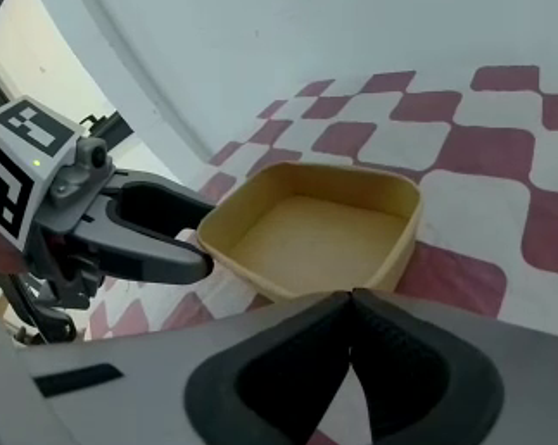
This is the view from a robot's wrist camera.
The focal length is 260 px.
Please compare point (x=261, y=207) and point (x=512, y=271) and say which is nearer to the camera. point (x=512, y=271)
Estimate the distance between the camera and point (x=285, y=228). approx. 24.5 centimetres
What's the range from the camera to point (x=218, y=75)? approx. 57.5 centimetres
Give me the depth of point (x=251, y=250). approx. 24.9 centimetres
Point (x=273, y=252) is how far from point (x=218, y=75)? approx. 52.4 centimetres
